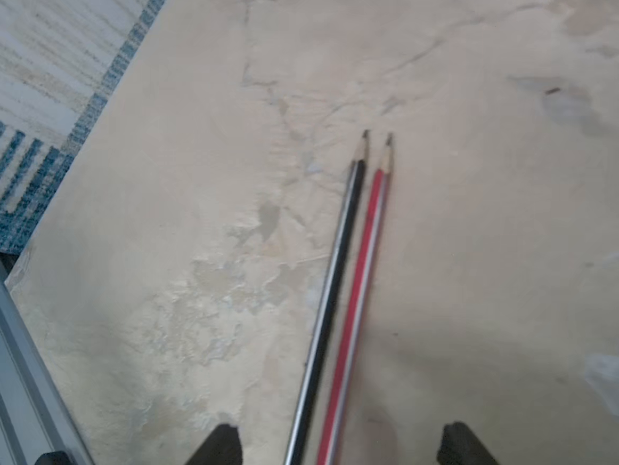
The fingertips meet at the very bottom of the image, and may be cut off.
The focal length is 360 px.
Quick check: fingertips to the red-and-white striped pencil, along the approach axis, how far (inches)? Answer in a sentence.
The red-and-white striped pencil is 3.7 inches ahead.

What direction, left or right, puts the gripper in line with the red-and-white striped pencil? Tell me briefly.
My answer: right.

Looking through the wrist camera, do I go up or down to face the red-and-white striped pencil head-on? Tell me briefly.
Up, in the image.

